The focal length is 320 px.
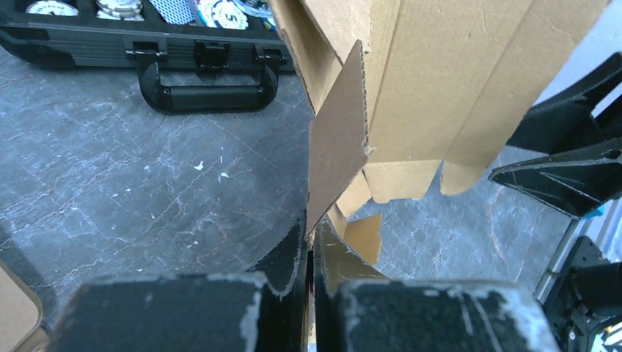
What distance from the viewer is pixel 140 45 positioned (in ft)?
0.923

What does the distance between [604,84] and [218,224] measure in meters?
0.350

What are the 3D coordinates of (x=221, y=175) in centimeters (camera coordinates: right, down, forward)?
(-9.4, -0.1, 31.6)

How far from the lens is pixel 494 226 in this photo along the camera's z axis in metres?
0.432

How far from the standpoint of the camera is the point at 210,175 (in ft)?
1.021

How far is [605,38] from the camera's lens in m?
0.520

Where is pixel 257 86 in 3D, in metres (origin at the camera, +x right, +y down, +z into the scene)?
(-0.064, -0.099, 0.346)

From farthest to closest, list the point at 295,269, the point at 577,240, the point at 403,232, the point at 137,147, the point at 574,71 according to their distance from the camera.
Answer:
the point at 574,71
the point at 577,240
the point at 403,232
the point at 137,147
the point at 295,269

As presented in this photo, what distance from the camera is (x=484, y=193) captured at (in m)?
0.453

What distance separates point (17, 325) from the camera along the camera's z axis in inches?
7.69

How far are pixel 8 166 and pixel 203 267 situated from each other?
17.3 centimetres

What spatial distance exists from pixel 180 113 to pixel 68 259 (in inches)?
6.32

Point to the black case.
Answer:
(205,55)

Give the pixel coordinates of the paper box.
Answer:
(440, 81)

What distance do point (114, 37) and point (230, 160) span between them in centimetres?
14.6

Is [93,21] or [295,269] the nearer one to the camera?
[295,269]

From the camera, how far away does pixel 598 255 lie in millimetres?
478

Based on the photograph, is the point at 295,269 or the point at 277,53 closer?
the point at 295,269

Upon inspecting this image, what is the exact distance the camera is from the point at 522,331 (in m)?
0.030
